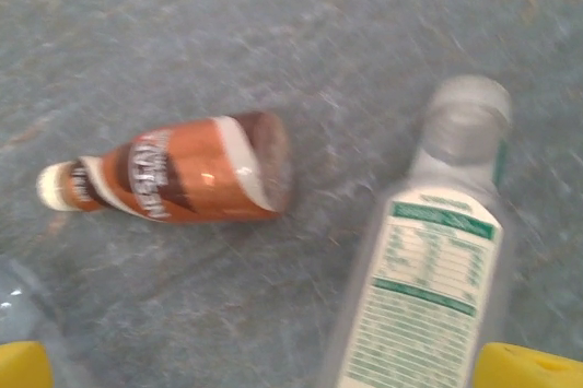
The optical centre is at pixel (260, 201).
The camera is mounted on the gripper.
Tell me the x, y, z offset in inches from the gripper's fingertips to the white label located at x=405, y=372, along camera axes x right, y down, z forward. (1.9, 0.9, 2.0)
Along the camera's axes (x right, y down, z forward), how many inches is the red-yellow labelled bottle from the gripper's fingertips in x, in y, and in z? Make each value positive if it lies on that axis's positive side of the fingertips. (-0.7, -2.0, 4.5)
